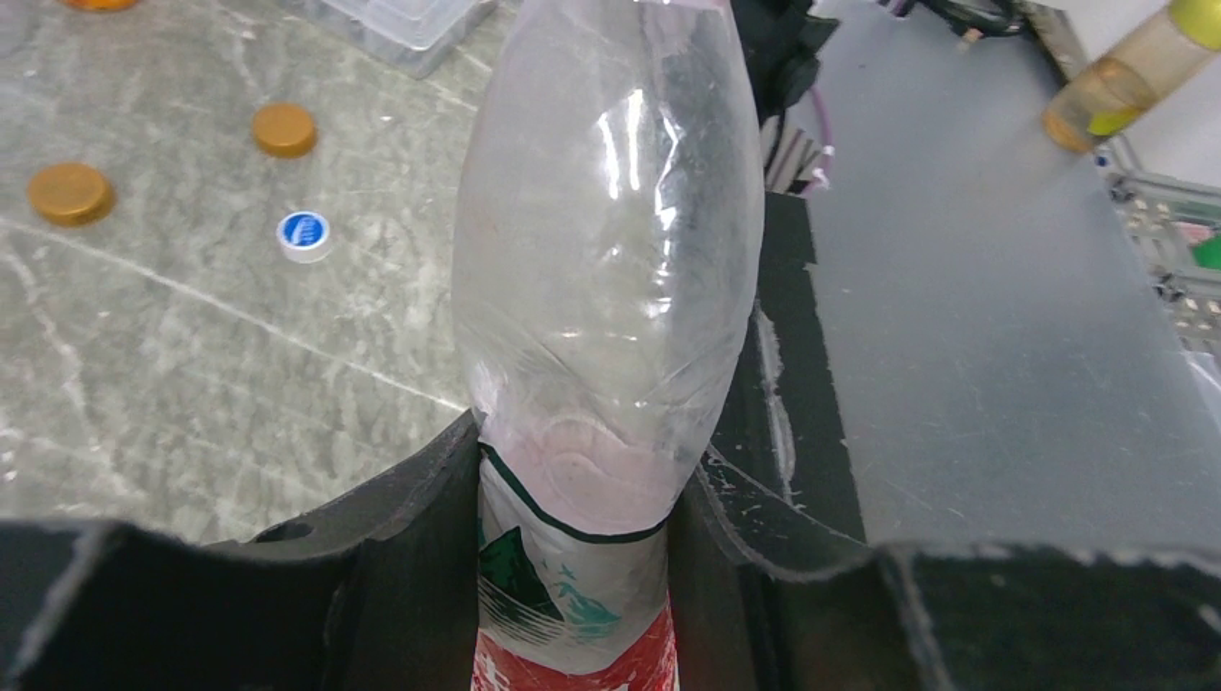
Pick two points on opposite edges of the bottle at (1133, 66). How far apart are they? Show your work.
Real span: about 7.0 cm
Opposite edges: (1116, 45), (1160, 100)
Span in pixels = sqrt((1160 - 1116)^2 + (100 - 45)^2) = 70 px
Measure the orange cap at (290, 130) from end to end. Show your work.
Real span: about 4.1 cm
Opposite edges: (252, 130), (316, 130)
Span in pixels = 316 - 252 = 64 px
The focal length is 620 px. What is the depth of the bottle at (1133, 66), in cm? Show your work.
Depth = focal length * real span / span in pixels = 620 * 7.0 / 70 = 62.0 cm
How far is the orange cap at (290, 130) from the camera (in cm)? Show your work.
Depth = focal length * real span / span in pixels = 620 * 4.1 / 64 = 39.7 cm
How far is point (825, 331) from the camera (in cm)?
47.3
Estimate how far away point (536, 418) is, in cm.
10.1
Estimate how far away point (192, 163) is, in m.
0.40
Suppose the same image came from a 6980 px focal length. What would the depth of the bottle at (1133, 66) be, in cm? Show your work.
Depth = focal length * real span / span in pixels = 6980 * 7.0 / 70 = 698.0 cm
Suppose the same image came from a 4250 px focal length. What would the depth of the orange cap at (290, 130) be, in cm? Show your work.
Depth = focal length * real span / span in pixels = 4250 * 4.1 / 64 = 272.3 cm
